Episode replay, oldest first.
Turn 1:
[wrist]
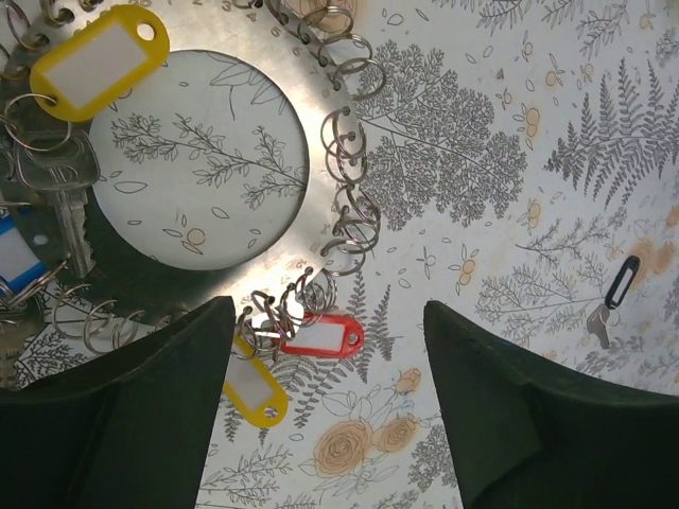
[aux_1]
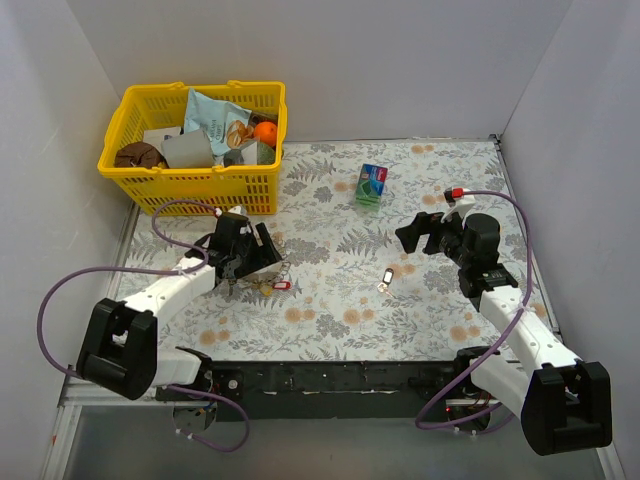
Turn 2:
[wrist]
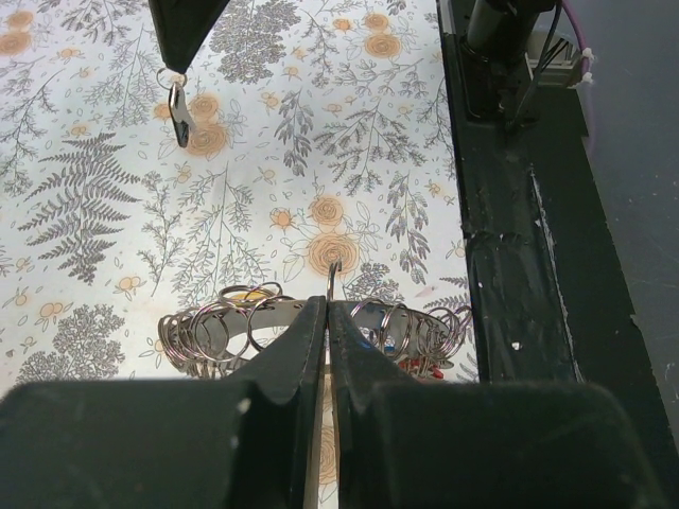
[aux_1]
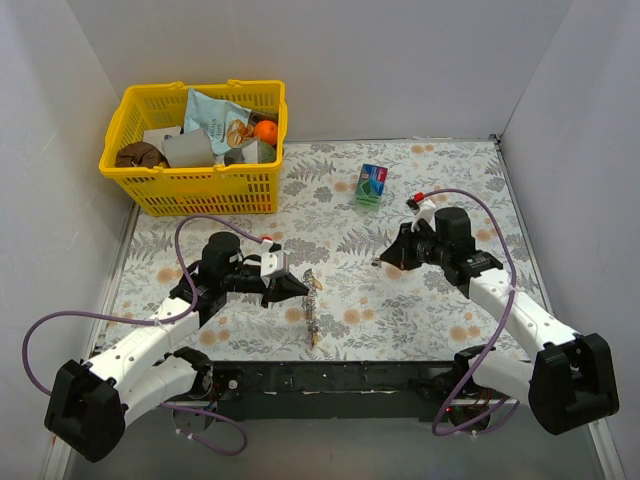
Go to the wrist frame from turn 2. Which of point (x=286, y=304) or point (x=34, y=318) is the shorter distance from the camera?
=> Point (x=286, y=304)
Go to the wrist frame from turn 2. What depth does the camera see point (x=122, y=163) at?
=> 14.8 inches
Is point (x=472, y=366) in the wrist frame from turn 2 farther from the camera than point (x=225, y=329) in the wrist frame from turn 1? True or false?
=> True
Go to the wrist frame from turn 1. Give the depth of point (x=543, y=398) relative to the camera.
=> 2.7 inches
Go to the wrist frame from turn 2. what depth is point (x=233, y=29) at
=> 18.1 inches
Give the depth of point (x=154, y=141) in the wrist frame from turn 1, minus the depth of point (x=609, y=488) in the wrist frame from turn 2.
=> 5.1 inches
